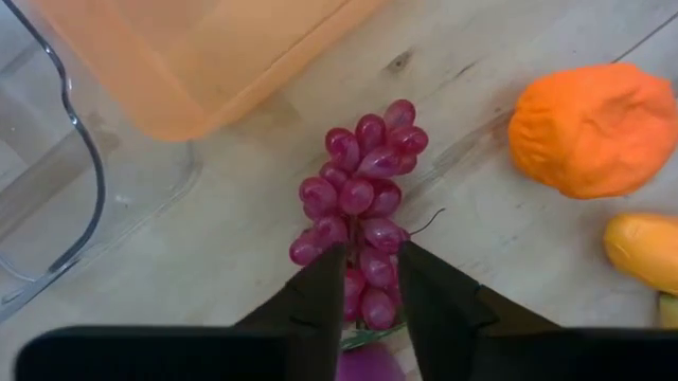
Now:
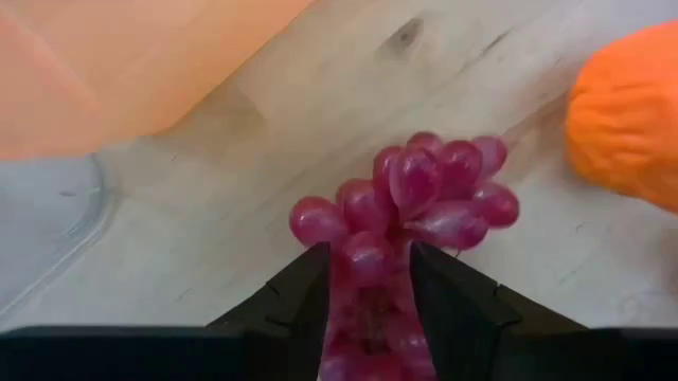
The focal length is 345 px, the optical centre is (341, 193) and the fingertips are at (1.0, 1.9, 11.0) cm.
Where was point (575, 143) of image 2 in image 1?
[511, 145]
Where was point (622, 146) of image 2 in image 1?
[533, 150]
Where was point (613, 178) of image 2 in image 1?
[531, 170]
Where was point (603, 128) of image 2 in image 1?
[524, 137]
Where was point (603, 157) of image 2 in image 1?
[524, 156]
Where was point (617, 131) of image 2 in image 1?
[530, 140]
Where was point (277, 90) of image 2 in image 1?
[309, 97]
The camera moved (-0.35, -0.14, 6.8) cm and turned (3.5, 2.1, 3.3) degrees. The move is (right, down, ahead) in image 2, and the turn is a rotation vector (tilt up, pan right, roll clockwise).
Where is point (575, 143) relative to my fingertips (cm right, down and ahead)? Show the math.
Same point in image 1: (511, 145)
Lens distortion: small
Without the rotation = (511, 145) rotated by (-3.5, -2.1, -3.3) degrees = (492, 158)
Disparity in x = 492 - 575 = -83 px
Pixels from centre = 492 - 341 = 151 px
Depth = (focal length · move right - pixels from centre · move ahead) / disparity = (345 · (-0.35) - 151 · 6.8) / (-83) = (-120.75 - 1026.8) / (-83) = -1147.55 / (-83) = 13.8 cm
Right of the camera ≈ 9.5 cm
Down from the camera ≈ -2.1 cm
Offset = (right, down, depth) - fingertips = (9.5, -2.1, 13.8) - (1.0, 1.9, 11.0) = (8.5, -4.0, 2.8) cm
Is that point where the fingertips would close? no
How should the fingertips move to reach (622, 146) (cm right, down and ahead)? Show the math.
Same point in image 1: (533, 150)
Lens distortion: small
Without the rotation = (533, 150) rotated by (-3.5, -2.1, -3.3) degrees = (513, 162)
Disparity in x = 513 - 622 = -109 px
Pixels from centre = 513 - 341 = 172 px
Depth = (focal length · move right - pixels from centre · move ahead) / disparity = (345 · (-0.35) - 172 · 6.8) / (-109) = (-120.75 - 1169.6) / (-109) = -1290.35 / (-109) = 11.8 cm
Right of the camera ≈ 9.8 cm
Down from the camera ≈ -1.6 cm
Offset = (right, down, depth) - fingertips = (9.8, -1.6, 11.8) - (1.0, 1.9, 11.0) = (8.8, -3.5, 0.8) cm
Is that point where the fingertips would close? no
